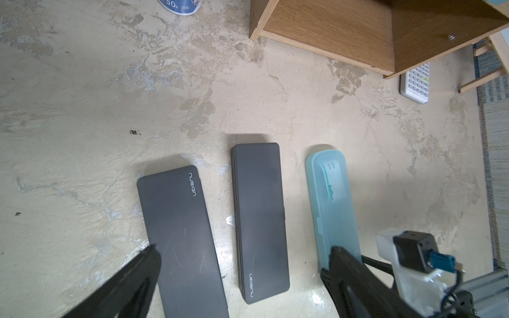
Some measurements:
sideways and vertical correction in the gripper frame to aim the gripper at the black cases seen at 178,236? 79 millimeters left, 84 millimeters down
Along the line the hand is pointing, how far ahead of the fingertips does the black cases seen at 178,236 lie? 82 millimeters
